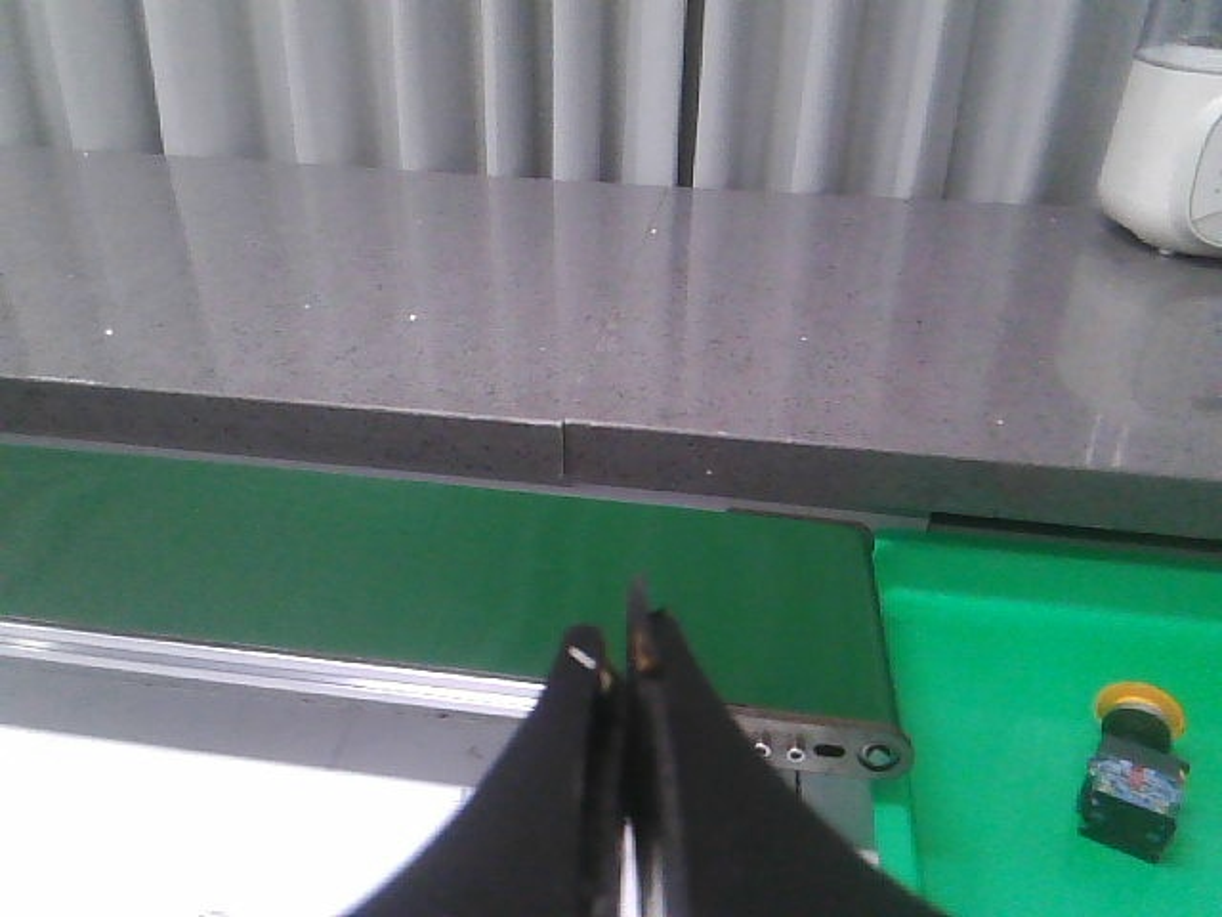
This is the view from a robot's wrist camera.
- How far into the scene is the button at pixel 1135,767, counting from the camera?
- It's roughly 42 centimetres from the lens.
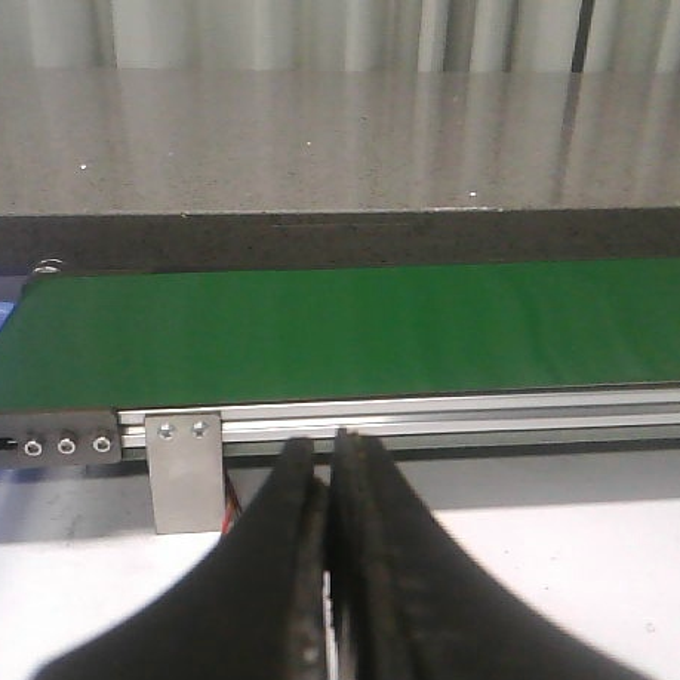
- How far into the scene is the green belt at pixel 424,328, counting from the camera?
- It's roughly 40 centimetres from the lens.
